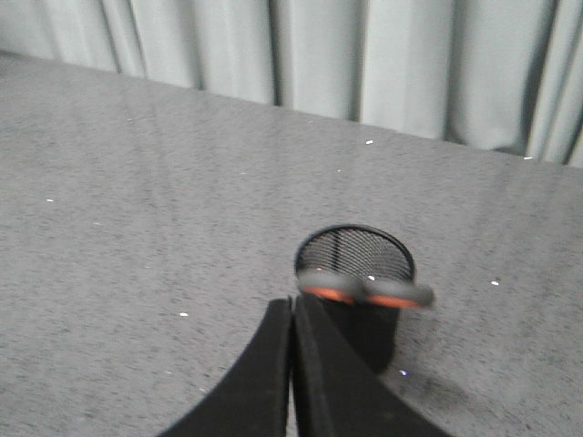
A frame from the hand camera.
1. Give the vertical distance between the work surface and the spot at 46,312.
0.0 inches
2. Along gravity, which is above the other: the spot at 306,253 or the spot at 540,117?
The spot at 306,253
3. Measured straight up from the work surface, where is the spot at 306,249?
3.6 inches
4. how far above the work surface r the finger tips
9.2 inches
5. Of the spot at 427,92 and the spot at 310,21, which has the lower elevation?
The spot at 427,92
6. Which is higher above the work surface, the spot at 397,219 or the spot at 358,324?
The spot at 358,324
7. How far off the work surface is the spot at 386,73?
3.4 inches
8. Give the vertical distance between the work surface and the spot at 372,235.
3.6 inches
